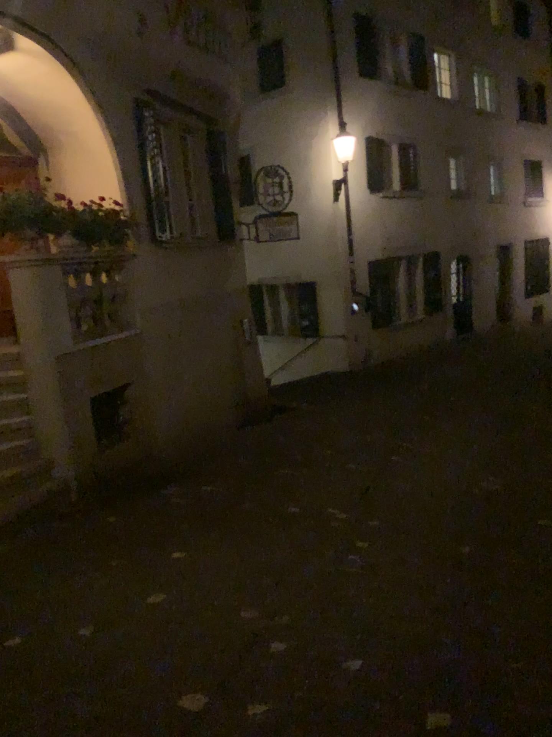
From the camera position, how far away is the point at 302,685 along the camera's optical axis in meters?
2.73

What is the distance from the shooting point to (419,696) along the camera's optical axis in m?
2.58

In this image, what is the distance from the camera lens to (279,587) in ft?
12.4

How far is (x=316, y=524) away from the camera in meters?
4.86

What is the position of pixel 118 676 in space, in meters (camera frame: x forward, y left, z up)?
(2.86, 0.74, -1.48)

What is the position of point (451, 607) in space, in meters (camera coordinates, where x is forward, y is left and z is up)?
(3.35, -0.97, -1.36)

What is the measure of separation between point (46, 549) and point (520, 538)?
3.38 meters

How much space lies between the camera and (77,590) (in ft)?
12.3

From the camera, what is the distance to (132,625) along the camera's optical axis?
11.0 feet

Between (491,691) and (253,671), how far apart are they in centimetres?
107

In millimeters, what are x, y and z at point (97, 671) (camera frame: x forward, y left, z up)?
(2908, 847, -1483)

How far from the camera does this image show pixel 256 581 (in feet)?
12.7

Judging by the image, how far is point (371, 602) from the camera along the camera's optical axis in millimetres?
3482

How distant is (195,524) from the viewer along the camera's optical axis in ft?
16.1
